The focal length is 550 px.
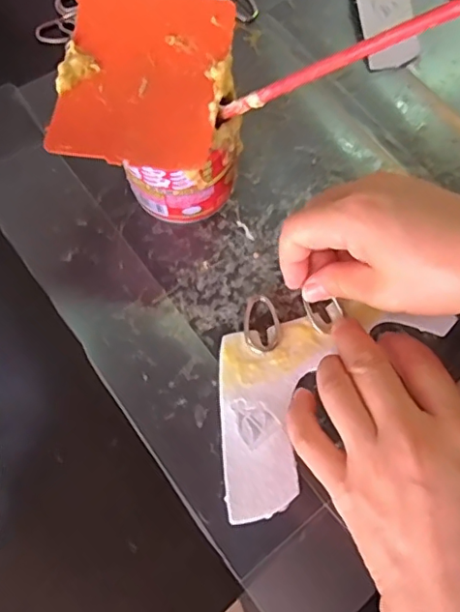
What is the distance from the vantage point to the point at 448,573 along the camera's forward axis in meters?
0.21

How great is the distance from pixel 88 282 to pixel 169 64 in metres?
0.12

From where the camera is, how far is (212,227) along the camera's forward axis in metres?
0.33

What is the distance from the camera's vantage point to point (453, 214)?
23.8 centimetres

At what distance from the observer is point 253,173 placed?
0.34m

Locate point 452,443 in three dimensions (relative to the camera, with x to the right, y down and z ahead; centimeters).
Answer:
(9.0, 5.5, 22.4)

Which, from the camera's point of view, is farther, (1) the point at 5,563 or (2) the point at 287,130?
(2) the point at 287,130

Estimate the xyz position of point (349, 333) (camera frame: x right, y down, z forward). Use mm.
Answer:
(59, 13, 273)

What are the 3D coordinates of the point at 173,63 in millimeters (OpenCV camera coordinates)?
(-29, -125, 277)

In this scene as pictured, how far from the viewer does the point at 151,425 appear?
28.6 centimetres

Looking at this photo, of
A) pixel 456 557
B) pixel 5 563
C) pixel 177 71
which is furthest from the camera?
pixel 5 563

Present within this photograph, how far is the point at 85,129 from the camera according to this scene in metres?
0.26

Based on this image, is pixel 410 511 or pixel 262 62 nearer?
pixel 410 511

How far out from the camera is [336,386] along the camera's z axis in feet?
0.85

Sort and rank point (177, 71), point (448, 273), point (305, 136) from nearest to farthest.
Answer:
point (448, 273) < point (177, 71) < point (305, 136)

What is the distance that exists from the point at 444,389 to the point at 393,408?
0.083 ft

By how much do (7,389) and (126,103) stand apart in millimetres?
179

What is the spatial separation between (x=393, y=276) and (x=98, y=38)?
190 mm

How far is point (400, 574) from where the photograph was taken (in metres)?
0.22

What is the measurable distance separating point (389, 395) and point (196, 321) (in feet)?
0.39

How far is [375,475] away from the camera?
23.3 centimetres

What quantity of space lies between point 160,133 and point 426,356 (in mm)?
164

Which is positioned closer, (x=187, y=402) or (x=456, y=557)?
(x=456, y=557)
